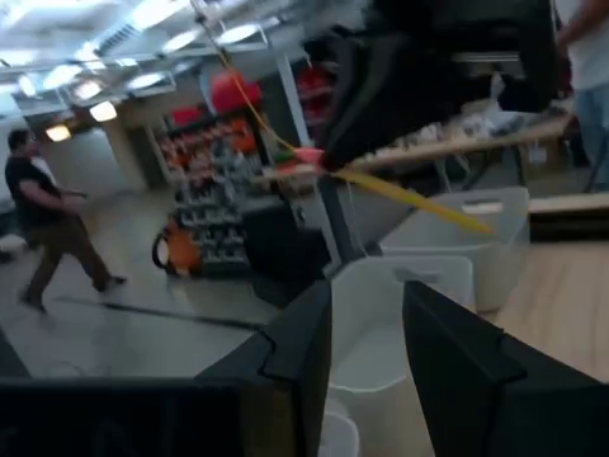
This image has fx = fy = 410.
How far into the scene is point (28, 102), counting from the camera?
5.43 metres
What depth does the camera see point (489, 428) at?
0.06 metres
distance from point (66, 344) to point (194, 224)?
1.21 metres
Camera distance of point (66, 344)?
3.00 metres
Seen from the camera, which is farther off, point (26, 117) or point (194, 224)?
Point (26, 117)
